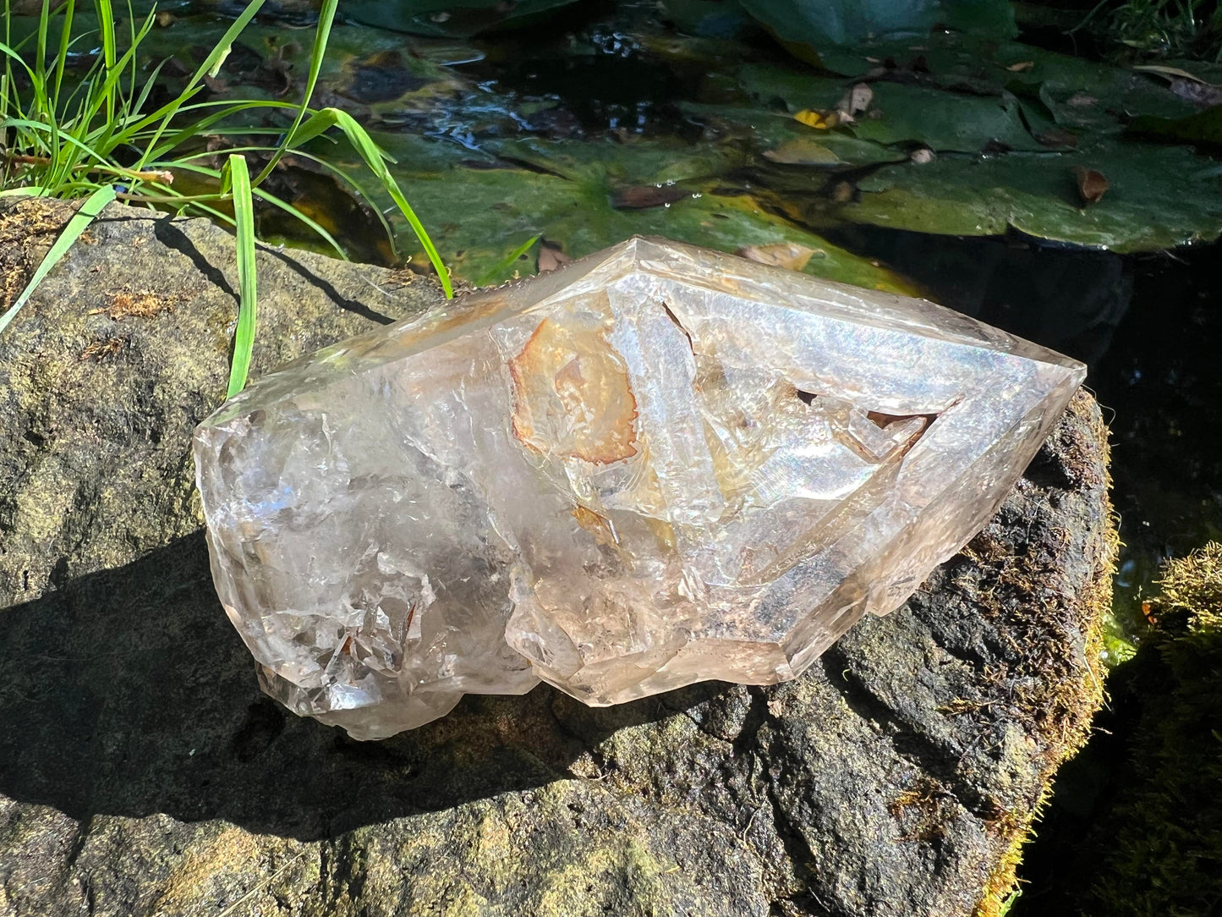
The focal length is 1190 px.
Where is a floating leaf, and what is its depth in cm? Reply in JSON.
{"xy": [779, 255], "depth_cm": 30.9}
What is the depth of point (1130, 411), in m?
0.319
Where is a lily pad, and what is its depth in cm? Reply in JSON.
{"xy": [590, 208], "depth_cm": 31.6}
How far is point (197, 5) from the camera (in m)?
0.380
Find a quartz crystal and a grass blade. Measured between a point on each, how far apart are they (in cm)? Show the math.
Quartz crystal: pixel (605, 483), depth ≈ 18.6 cm
Grass blade: pixel (243, 273), depth ≈ 23.5 cm
Difference across the image ≈ 8.2 cm
Depth difference = 23.5 − 18.6 = 4.9 cm
Straight-line distance = √(difference across the image² + depth difference²) = √(8.2² + 4.9²) = 9.6 cm
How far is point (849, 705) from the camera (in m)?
0.213
